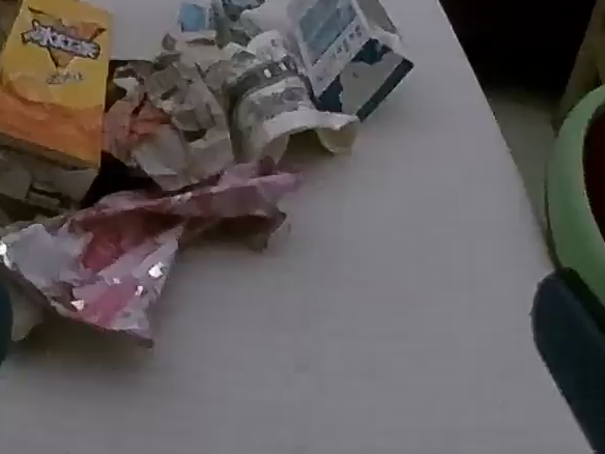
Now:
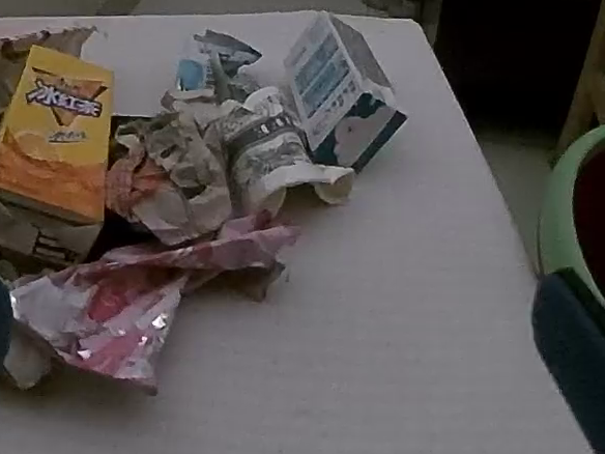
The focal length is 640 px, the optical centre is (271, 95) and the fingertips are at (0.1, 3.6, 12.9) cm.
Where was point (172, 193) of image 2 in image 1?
[172, 136]
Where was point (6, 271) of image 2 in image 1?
out of view
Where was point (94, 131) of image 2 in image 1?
[92, 73]
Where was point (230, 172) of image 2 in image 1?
[231, 117]
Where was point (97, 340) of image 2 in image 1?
[92, 290]
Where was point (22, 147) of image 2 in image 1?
[17, 89]
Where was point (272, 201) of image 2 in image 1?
[275, 147]
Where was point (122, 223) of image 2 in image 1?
[120, 167]
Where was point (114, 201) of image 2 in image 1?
[111, 144]
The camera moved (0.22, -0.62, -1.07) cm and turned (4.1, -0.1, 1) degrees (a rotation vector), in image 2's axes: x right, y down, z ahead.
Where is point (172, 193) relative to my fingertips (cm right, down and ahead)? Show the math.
Same point in image 1: (172, 136)
Lens distortion: small
Corrected for the turn = (172, 136) rotated by (-4.1, 0.1, -1) degrees = (174, 184)
Parallax in y = 184 - 193 = -9 px, too small to triangulate
Depth ~ 29.0 cm
Right of the camera = (x - centre x) * depth / focal length = (172 - 271) * 29.0 / 640 = -4.5 cm
Down from the camera = (y - centre y) * depth / focal length = (193 - 95) * 29.0 / 640 = 4.4 cm
Offset = (right, down, depth) - fingertips = (-4.5, 4.4, 29.0) - (0.1, 3.6, 12.9) = (-4.6, 0.8, 16.1) cm
Is that point where the fingertips would close? no
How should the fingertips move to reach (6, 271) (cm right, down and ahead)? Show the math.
Same point in image 1: out of view, so can't triangulate
Depth ~ 26.0 cm
Right of the camera ~ -11.8 cm
Down from the camera ~ 7.8 cm
Offset = (right, down, depth) - fingertips = (-11.8, 7.8, 26.0) - (0.1, 3.6, 12.9) = (-11.9, 4.2, 13.1) cm
Is that point where the fingertips would close? no
